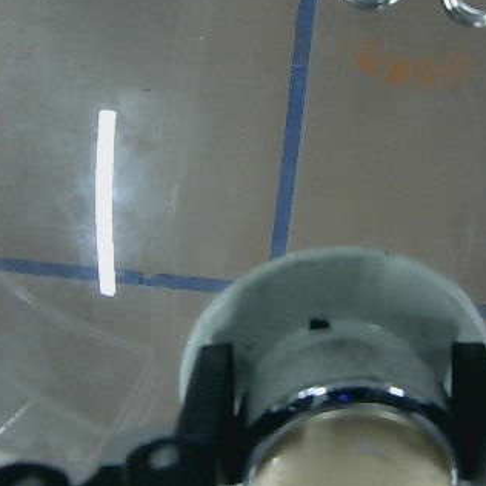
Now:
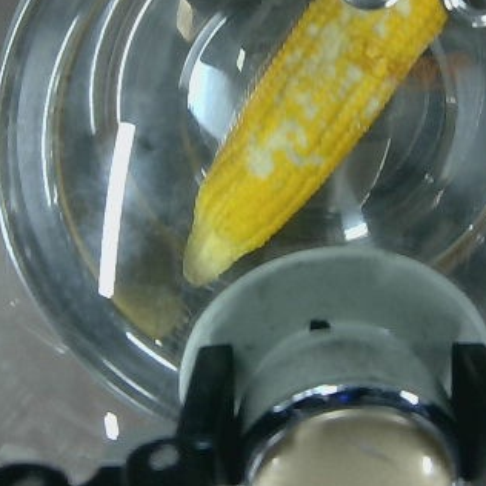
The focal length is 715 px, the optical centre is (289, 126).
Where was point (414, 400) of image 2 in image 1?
moved
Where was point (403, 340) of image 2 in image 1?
moved
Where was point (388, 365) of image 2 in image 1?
moved
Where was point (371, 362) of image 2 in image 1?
moved
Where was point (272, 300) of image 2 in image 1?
moved
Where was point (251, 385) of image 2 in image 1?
moved
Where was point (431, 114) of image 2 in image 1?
out of view
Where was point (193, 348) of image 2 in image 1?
moved
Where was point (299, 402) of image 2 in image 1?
moved
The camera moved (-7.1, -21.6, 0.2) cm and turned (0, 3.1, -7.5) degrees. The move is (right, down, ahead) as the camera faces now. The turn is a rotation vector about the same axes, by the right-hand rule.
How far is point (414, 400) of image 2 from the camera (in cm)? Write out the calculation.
In image 1: it moved, so can't triangulate
Depth by eye: about 13.3 cm
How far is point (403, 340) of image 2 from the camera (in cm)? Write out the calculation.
In image 1: it moved, so can't triangulate
Depth by eye: about 15.2 cm
